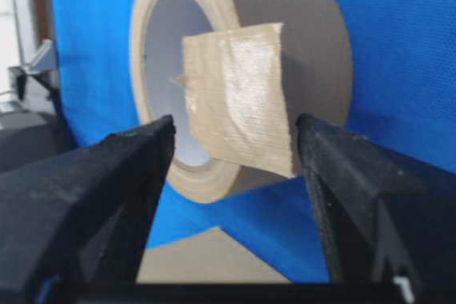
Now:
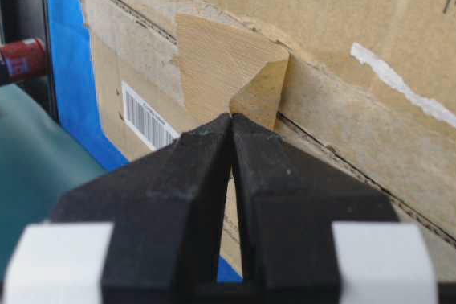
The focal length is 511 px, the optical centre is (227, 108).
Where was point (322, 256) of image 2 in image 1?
on the gripper
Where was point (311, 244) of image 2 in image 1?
on the gripper
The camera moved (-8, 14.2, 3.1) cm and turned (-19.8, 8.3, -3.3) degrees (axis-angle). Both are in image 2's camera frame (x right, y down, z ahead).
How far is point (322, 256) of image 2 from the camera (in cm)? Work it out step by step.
In image 1: it moves with the camera, so can't triangulate
Depth: about 6.6 cm
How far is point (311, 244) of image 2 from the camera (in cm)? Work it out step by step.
In image 1: it moves with the camera, so can't triangulate
Depth: about 6.8 cm
